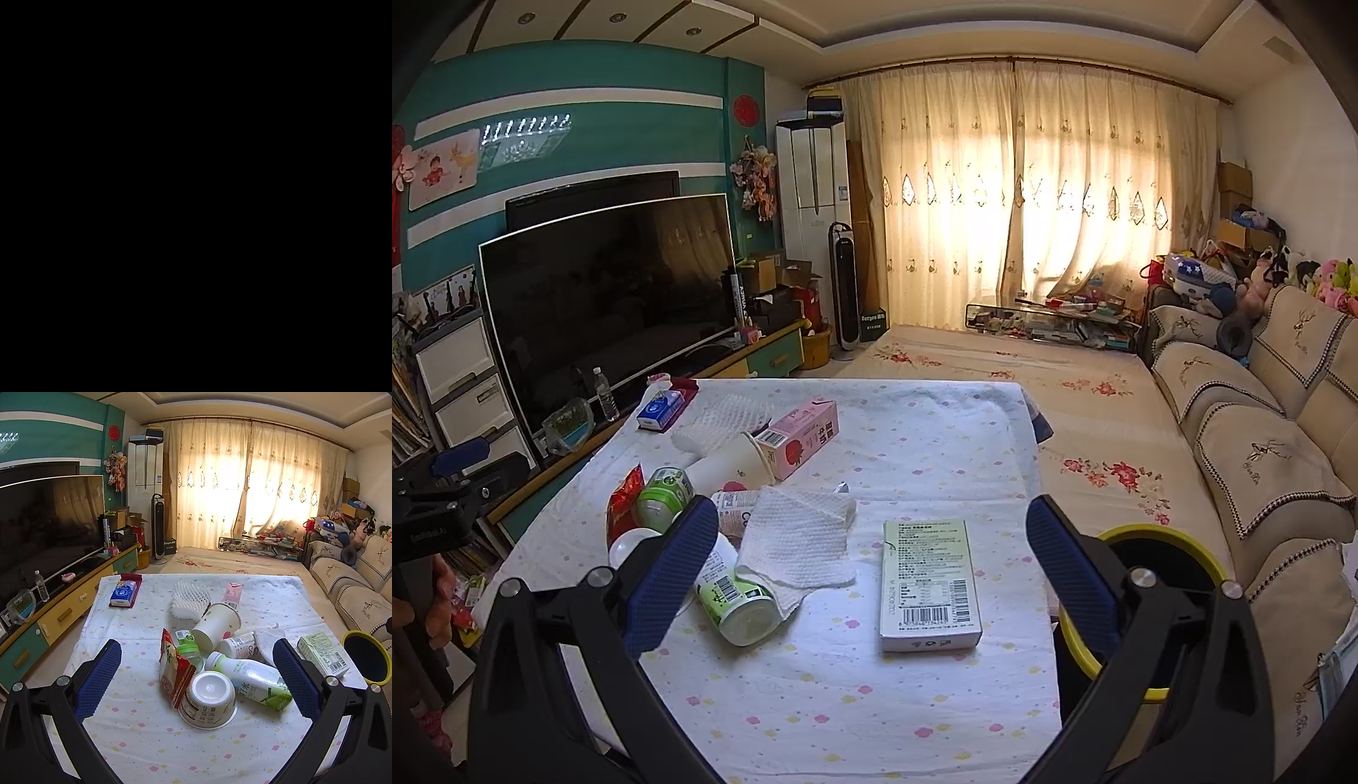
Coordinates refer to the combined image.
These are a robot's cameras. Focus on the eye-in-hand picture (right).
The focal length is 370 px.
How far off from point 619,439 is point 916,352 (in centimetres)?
189.8

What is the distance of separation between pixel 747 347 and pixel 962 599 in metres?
1.870

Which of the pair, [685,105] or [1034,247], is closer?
[685,105]

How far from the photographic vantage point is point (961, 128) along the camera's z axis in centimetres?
216.1

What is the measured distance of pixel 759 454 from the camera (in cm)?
37.4

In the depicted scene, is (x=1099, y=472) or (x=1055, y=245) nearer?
(x=1099, y=472)

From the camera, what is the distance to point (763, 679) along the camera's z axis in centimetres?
20.5

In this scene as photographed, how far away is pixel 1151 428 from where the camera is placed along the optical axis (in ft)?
4.193

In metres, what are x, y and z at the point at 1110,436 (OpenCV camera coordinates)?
(0.973, 0.164, 1.276)

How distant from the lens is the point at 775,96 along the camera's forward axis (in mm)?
2130

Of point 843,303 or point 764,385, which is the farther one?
point 843,303

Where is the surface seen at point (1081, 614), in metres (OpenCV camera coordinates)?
(0.047, 0.049, 0.062)

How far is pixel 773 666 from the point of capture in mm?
218

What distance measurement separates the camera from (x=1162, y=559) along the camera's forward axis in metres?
0.321

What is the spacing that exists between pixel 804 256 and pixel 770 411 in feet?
7.610

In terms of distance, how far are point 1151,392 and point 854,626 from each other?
2002mm

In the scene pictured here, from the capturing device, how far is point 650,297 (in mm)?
1601
